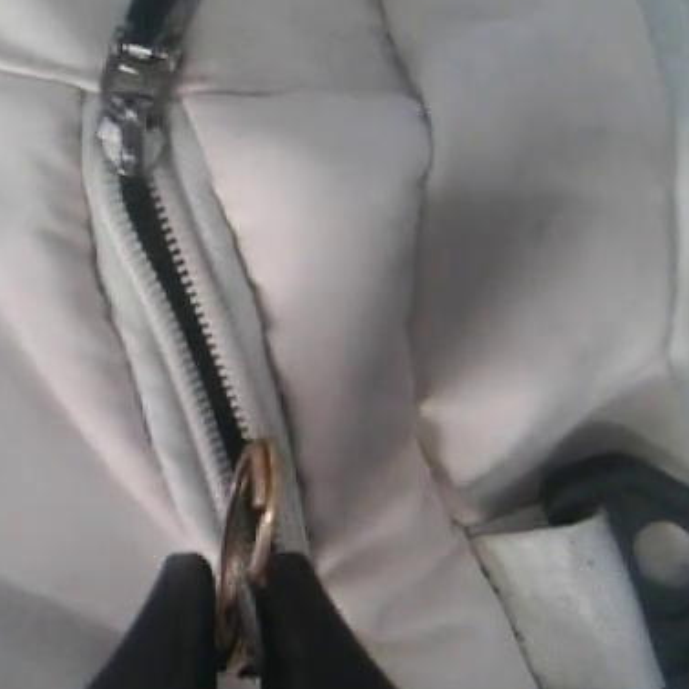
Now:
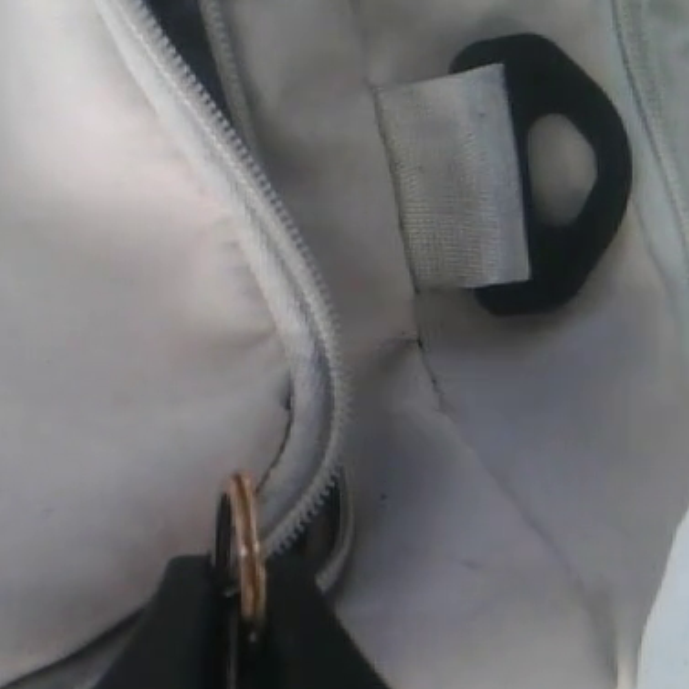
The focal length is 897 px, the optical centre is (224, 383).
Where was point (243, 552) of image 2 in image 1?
moved
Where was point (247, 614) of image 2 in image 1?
on the gripper
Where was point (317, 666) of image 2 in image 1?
on the gripper
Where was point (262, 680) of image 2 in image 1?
on the gripper
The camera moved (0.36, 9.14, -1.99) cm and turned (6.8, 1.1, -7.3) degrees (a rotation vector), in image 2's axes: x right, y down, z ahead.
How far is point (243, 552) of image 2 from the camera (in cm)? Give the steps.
In image 1: it moved, so can't triangulate
Depth by eye ~ 11.2 cm
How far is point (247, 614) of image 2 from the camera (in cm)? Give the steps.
In image 1: it moves with the camera, so can't triangulate
Depth by eye ~ 9.9 cm
